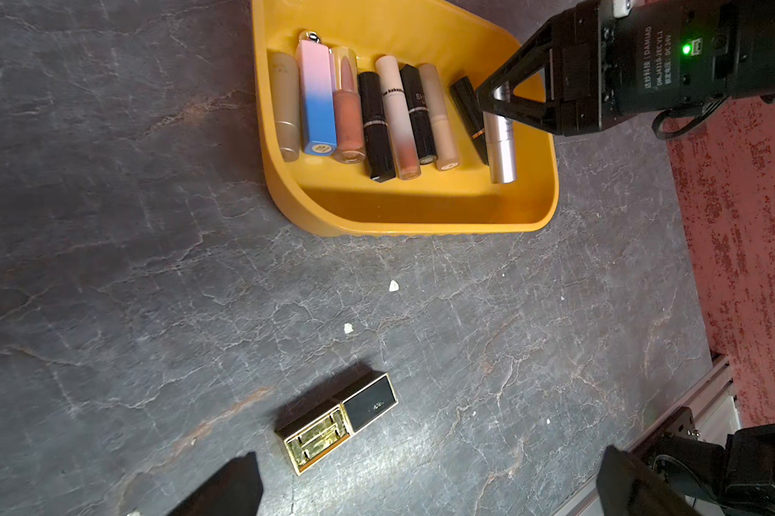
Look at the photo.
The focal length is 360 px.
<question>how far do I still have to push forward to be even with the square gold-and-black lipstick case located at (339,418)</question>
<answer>10.2 centimeters</answer>
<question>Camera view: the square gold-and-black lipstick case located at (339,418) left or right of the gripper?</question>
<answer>left</answer>
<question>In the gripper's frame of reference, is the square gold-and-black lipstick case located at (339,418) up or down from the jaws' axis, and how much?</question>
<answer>down 9.5 centimeters</answer>
